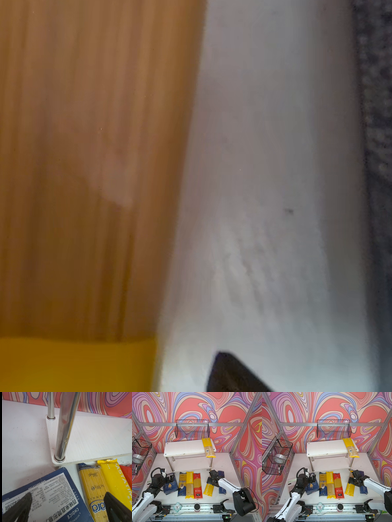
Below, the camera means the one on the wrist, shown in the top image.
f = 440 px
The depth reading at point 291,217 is 12.4 cm.
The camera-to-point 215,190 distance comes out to 11.8 cm.
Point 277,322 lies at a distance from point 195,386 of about 2.6 cm.
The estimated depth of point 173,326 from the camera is 12.6 cm.
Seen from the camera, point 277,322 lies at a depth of 13.1 cm.
